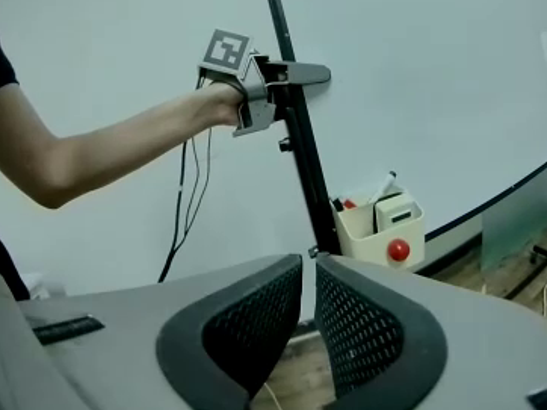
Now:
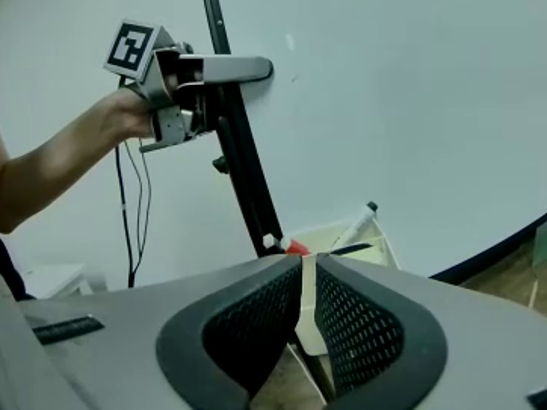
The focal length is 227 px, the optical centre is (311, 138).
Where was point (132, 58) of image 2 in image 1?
moved
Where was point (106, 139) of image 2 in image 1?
moved
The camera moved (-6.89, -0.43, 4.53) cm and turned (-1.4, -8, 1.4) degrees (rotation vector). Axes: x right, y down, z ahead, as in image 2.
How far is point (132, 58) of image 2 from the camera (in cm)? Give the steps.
Same point in image 1: it moved, so can't triangulate
Estimated depth ≈ 21.1 cm
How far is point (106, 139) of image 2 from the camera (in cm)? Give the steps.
Same point in image 1: it moved, so can't triangulate
Estimated depth ≈ 22.8 cm
